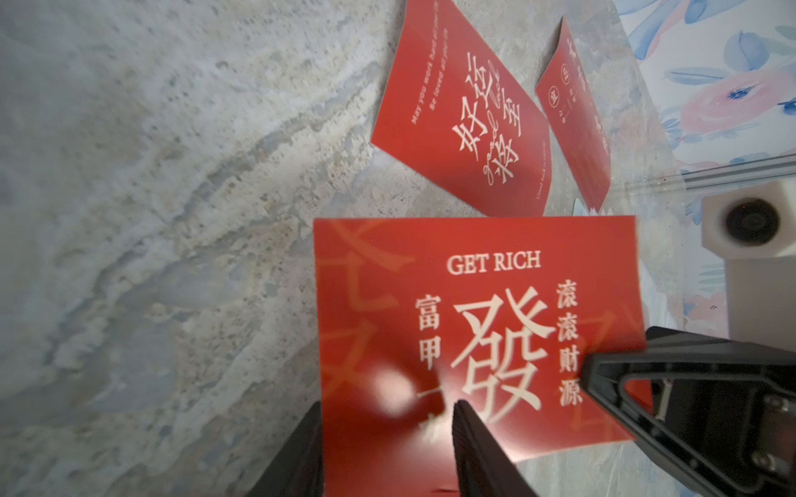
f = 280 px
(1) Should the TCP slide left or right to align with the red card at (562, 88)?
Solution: Right.
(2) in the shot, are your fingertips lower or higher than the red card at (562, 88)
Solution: Lower.
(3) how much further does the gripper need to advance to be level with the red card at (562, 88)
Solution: Approximately 18.5 cm.
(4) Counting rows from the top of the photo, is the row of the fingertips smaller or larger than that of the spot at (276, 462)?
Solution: Smaller.
